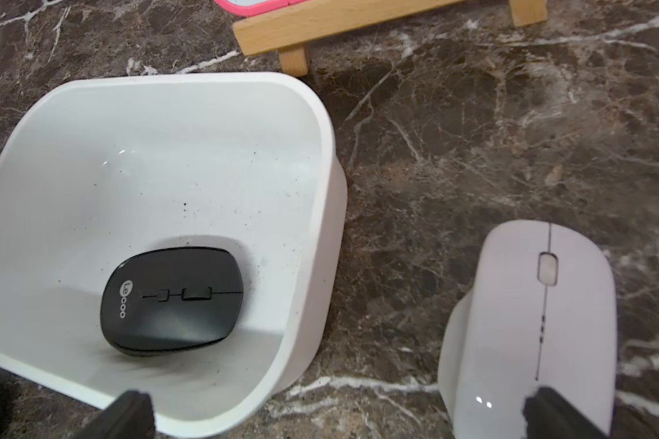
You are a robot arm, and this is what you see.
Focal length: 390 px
(1) How far forward until the jaws are level with the white mouse located at (535, 343), in cm? Format: JSON
Solution: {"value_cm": 5.4}
(2) which way to nudge the arm for the white mouse located at (535, 343), left or right
Format: JSON
Solution: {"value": "right"}
